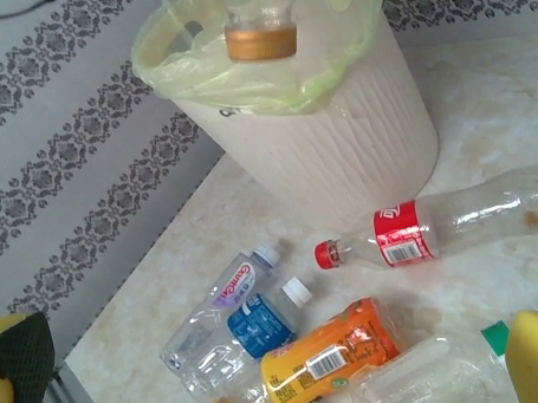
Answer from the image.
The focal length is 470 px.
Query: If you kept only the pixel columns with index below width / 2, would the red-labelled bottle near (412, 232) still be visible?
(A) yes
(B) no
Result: B
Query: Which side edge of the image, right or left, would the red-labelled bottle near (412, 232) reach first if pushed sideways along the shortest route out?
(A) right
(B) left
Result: A
